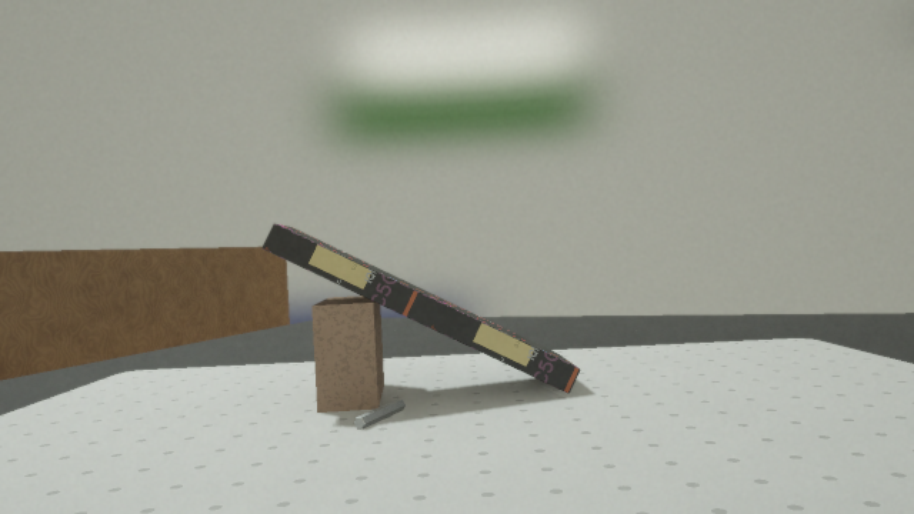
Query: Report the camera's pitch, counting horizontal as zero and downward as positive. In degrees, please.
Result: Approx. 0 degrees.
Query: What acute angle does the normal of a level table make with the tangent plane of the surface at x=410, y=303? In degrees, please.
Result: Approx. 0 degrees.
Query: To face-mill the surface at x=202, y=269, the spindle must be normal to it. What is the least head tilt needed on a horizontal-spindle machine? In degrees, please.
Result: Approx. 0 degrees.
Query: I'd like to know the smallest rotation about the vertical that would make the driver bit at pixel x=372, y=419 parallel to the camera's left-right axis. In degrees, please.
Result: Approx. 65 degrees.
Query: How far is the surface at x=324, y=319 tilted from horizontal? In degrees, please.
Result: Approx. 90 degrees.
